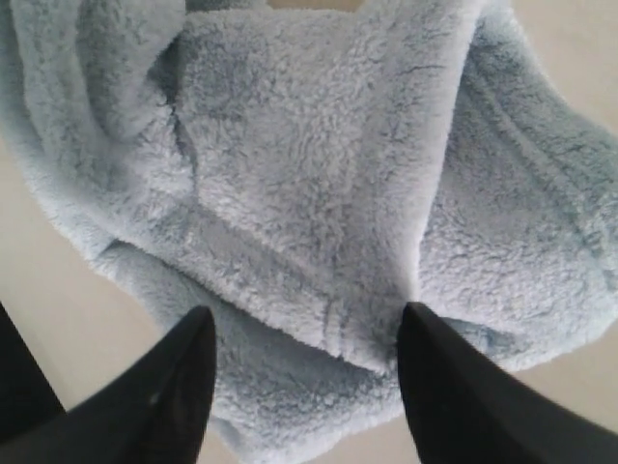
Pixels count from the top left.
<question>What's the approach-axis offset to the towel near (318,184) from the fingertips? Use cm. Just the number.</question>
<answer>2.0</answer>
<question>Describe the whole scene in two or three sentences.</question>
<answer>A soft, grayish-blue cloth with a plush texture fills most of the view, lying in loose folds on a plain, light beige surface. Two dark gripper fingers extend in from the bottom left and bottom right, over the cloth. A dark area is visible at the lower left edge.</answer>
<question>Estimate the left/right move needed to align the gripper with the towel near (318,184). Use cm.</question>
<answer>right by 0.4</answer>
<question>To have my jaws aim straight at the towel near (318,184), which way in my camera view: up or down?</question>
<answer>up</answer>
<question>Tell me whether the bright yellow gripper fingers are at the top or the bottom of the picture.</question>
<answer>They're at the bottom, but they're black, not yellow.</answer>
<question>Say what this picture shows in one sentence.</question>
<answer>A fuzzy, grayish-blue cloth lies crumpled on a pale surface, with two dark gripper fingers reaching in from the bottom of the view.</answer>
